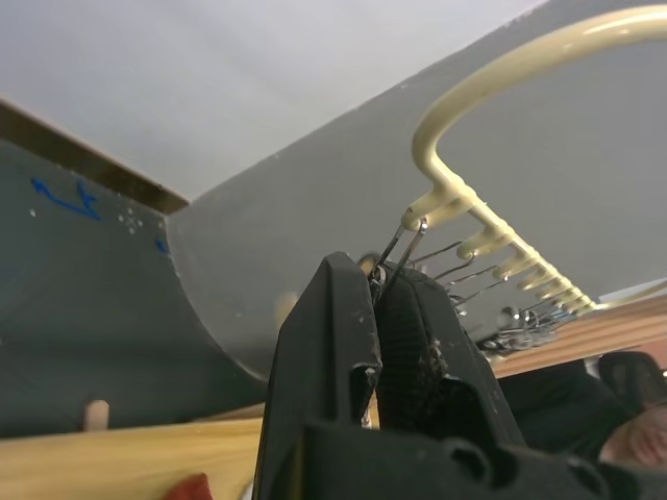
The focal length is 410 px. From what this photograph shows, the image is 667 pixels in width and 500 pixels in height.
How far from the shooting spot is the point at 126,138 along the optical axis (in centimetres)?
84.5

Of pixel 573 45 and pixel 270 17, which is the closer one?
pixel 573 45

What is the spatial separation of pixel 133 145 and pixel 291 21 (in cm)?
42.8

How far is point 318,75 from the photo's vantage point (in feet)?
2.571

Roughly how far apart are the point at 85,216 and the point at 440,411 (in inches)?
39.39

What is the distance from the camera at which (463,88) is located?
0.267ft

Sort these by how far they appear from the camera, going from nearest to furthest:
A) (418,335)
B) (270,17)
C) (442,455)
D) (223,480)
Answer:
(442,455), (418,335), (223,480), (270,17)

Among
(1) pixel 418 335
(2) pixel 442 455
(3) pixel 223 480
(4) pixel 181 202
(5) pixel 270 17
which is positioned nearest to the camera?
(2) pixel 442 455

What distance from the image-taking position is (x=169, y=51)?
0.698 metres

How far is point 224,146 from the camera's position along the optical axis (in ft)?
2.950

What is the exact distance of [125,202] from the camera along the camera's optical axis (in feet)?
3.269

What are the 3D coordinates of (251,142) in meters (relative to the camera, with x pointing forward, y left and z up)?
(0.900, 0.180, 0.235)

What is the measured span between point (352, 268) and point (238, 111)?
0.820m

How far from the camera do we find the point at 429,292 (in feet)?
0.255

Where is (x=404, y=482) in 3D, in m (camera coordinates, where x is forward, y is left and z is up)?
(0.046, -0.008, -0.026)

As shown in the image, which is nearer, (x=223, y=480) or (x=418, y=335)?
(x=418, y=335)

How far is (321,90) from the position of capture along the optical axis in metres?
0.812

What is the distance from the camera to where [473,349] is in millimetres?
70

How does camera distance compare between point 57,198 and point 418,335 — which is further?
point 57,198

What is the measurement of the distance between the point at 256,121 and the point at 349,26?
10.39 inches

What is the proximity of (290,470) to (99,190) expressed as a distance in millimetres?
1064

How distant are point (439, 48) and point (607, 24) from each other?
79.0 cm

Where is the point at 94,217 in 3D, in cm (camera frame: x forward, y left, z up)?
(90.6, 53.2, 7.2)
